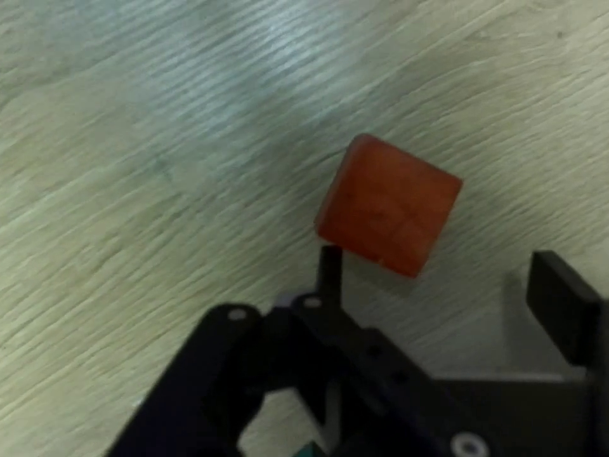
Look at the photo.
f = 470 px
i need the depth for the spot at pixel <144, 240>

Around 194mm

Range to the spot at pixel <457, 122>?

Around 189mm

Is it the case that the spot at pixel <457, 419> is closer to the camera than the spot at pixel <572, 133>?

Yep

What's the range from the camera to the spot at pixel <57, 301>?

Around 197mm

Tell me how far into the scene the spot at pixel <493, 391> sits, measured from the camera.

Around 89mm

